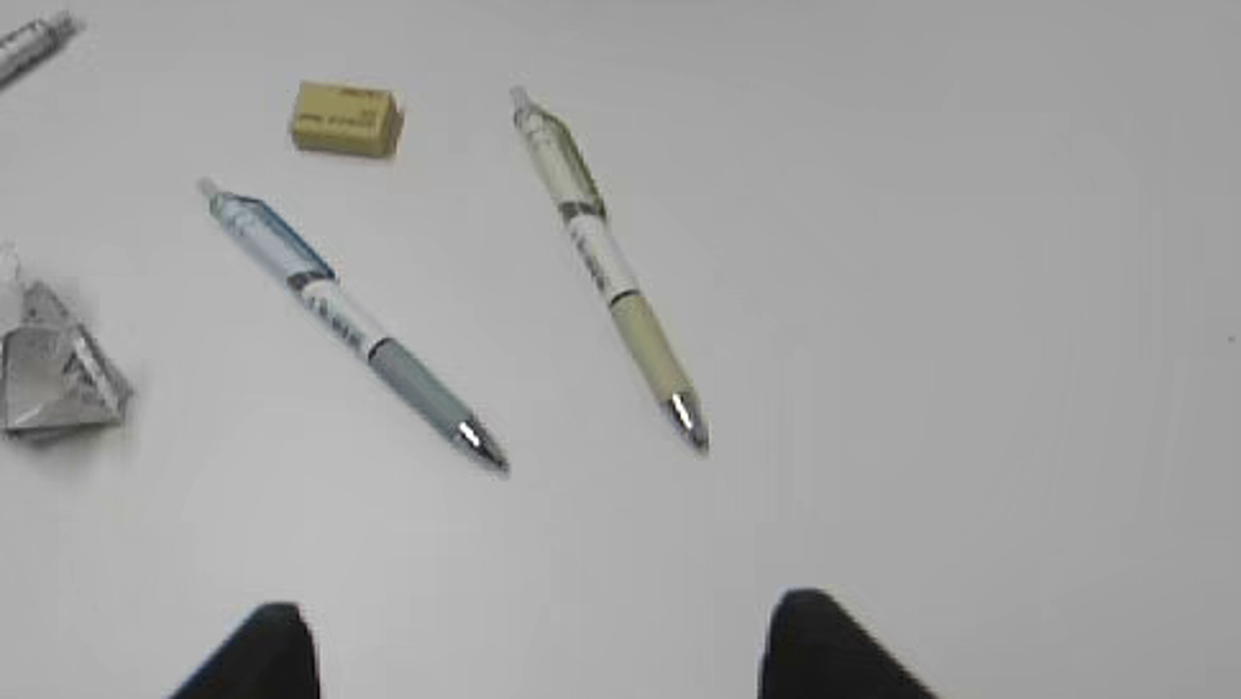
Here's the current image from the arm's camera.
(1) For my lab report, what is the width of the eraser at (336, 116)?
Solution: roughly 2.2 cm
